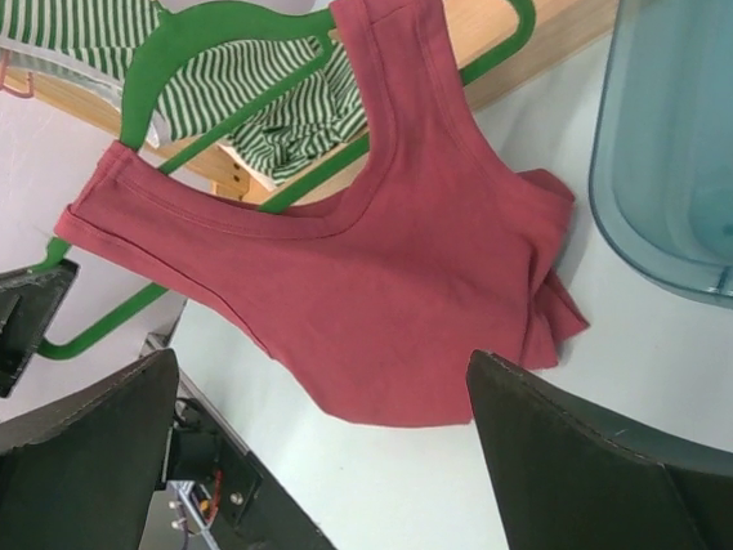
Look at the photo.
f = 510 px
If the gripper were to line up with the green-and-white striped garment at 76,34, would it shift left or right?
left

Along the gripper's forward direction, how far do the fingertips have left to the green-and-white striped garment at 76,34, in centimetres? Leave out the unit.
35.9

